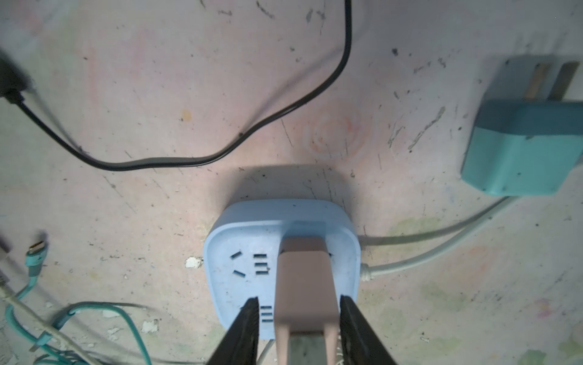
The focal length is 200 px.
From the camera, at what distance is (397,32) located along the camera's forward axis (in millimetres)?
104

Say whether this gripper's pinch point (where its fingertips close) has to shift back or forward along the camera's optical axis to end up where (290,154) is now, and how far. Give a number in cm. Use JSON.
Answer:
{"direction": "forward", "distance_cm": 3.3}

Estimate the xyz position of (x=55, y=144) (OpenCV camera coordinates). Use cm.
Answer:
(-15.1, -2.7, 12.9)

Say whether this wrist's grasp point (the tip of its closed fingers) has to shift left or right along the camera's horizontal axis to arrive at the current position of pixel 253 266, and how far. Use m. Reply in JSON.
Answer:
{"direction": "left", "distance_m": 0.024}

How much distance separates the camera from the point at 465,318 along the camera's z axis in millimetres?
184

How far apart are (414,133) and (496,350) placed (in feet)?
0.765

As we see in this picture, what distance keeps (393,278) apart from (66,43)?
0.252 m

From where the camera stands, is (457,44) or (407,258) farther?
(407,258)

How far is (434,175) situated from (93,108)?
8.39 inches

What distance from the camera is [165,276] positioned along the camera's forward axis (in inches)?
6.69

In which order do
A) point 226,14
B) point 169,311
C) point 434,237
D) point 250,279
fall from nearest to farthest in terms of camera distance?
1. point 226,14
2. point 250,279
3. point 434,237
4. point 169,311

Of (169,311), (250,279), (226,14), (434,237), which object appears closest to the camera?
(226,14)

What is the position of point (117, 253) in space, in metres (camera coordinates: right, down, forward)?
(-0.140, 0.047, 0.161)

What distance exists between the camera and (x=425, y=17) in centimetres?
10.2

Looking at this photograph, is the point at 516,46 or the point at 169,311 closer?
the point at 516,46

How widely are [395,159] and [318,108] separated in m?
0.057

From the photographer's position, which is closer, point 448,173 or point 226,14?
point 226,14

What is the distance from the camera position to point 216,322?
0.191 m

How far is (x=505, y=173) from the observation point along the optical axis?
108mm

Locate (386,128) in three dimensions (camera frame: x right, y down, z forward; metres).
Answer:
(0.055, -0.033, 0.122)

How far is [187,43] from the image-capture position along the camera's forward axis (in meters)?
0.108

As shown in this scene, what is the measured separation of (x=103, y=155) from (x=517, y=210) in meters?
0.281

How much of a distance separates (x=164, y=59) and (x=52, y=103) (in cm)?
7.4

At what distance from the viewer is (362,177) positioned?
13.3 cm

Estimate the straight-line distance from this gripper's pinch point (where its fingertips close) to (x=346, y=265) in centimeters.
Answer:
3.6

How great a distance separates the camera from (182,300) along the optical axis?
18.0 centimetres

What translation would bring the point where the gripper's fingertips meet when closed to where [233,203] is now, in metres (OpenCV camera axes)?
(-0.043, -0.041, 0.047)
